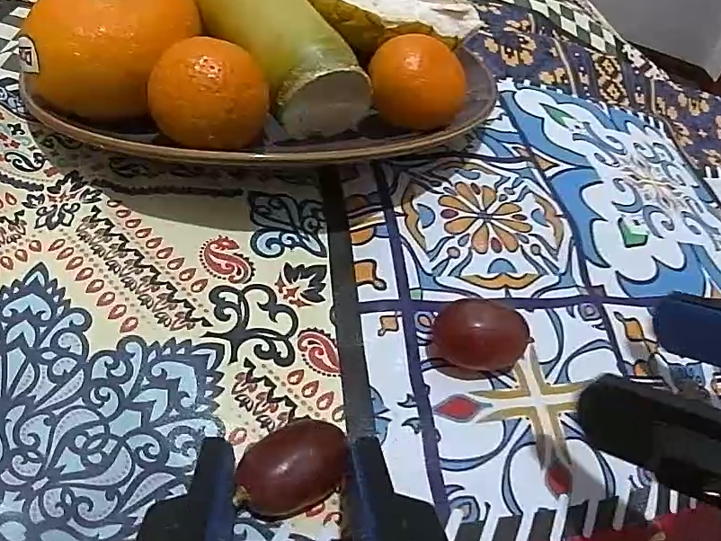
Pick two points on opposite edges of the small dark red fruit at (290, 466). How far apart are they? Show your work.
True span ≈ 1.9 cm
Endpoints: (271, 432), (314, 507)
Span in the image = √((314 − 271)² + (507 − 432)²) = 86 px
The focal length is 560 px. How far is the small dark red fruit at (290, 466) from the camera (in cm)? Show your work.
Distance from the camera = focal length × true span ÷ span in the image = 560 × 1.9 ÷ 86 = 12.4 cm
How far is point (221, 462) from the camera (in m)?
0.110
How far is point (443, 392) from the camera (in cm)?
14.2
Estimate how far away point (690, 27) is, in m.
1.476
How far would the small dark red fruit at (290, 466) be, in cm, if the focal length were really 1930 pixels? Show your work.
Distance from the camera = focal length × true span ÷ span in the image = 1930 × 1.9 ÷ 86 = 42.6 cm
